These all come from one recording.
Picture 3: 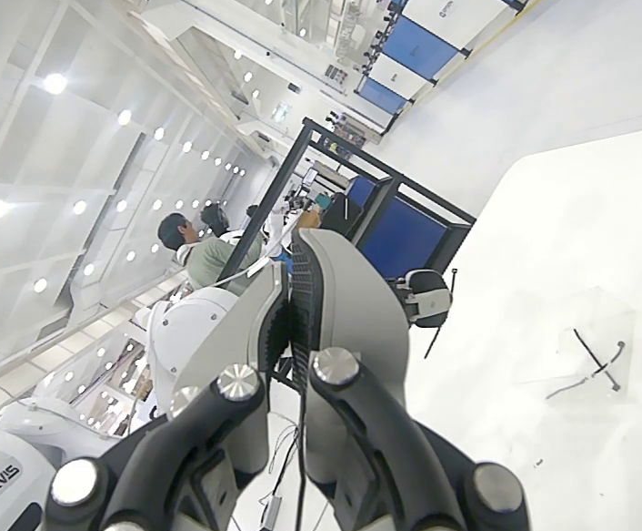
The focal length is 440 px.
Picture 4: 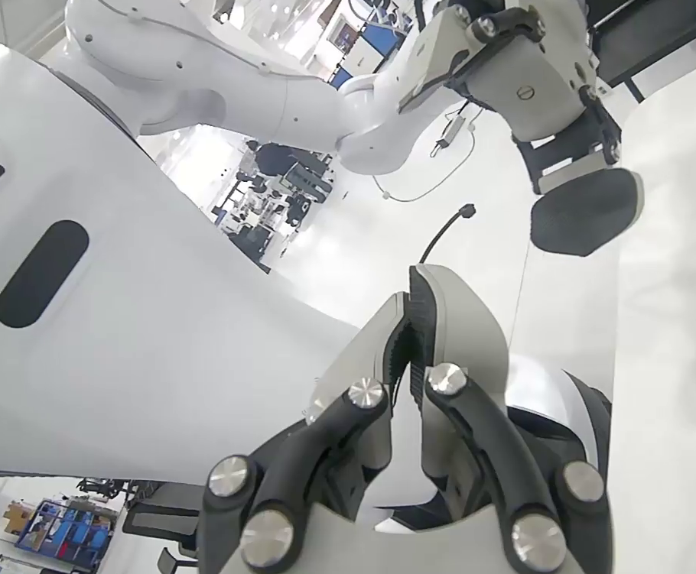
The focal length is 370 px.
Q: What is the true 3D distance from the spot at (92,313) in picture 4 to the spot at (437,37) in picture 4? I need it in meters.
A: 0.27
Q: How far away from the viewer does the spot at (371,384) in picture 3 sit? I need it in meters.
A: 0.09
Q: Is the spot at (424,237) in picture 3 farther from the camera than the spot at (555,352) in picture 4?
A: yes
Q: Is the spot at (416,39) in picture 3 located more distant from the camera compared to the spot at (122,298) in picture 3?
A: no
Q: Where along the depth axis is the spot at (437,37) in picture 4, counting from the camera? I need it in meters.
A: 0.15
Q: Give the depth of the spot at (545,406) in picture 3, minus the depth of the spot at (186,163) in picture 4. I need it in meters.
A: -4.44
